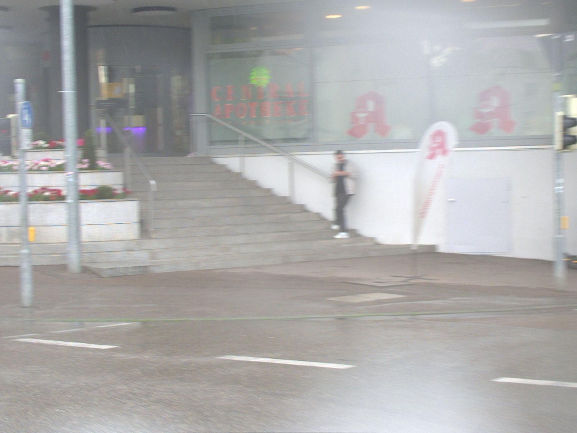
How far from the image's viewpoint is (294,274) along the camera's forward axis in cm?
2150

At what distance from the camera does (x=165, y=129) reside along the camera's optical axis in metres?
30.8

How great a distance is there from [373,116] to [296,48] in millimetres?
2164

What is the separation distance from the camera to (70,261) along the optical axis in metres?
21.6

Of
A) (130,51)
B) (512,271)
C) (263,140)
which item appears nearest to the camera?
(512,271)

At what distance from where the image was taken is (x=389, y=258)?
23741 millimetres

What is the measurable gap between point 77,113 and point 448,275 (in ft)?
28.2

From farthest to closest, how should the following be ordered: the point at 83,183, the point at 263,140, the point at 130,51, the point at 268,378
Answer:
the point at 130,51 > the point at 263,140 > the point at 83,183 > the point at 268,378

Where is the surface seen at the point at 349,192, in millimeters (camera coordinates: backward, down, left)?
(-24500, -466, -1221)

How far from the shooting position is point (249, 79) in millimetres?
25939

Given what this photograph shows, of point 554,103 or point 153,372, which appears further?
point 554,103

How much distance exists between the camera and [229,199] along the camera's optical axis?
24820 mm

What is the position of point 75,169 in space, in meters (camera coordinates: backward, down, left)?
(-23.43, -0.90, 4.05)

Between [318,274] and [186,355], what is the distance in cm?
910

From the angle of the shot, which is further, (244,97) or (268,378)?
(244,97)

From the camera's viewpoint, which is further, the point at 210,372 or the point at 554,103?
the point at 554,103

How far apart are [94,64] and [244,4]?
3.29 m

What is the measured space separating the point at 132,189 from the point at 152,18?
507 cm

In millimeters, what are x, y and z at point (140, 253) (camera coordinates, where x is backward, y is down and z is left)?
(-21958, 658, 2632)

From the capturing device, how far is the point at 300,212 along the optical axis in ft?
82.0

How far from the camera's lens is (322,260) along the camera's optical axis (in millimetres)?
22967

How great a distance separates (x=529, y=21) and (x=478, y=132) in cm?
234

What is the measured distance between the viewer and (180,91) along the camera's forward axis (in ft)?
94.6
